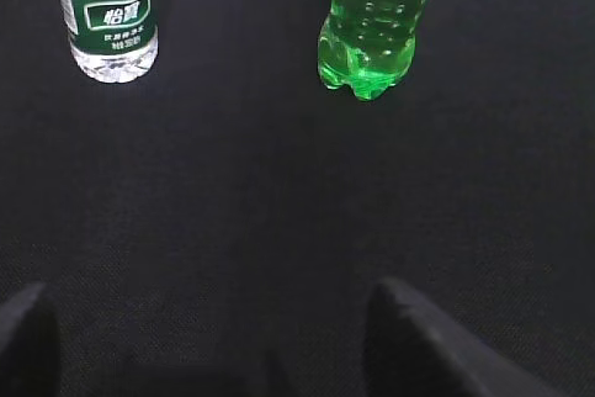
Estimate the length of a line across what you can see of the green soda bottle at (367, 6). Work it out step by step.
Real size ≈ 4.7 cm
Edges: (332, 0), (420, 17)
Size in pixels = √((420 - 332)² + (17 - 0)²) = 90 px
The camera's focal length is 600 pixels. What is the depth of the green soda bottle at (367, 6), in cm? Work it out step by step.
Depth = focal length · real size / size in pixels = 600 · 4.7 / 90 = 31.3 cm
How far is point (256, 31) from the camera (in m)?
0.40
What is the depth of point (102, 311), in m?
0.27
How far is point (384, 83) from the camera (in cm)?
34.6
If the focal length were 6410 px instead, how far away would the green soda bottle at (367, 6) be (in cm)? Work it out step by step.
Depth = focal length · real size / size in pixels = 6410 · 4.7 / 90 = 334.7 cm
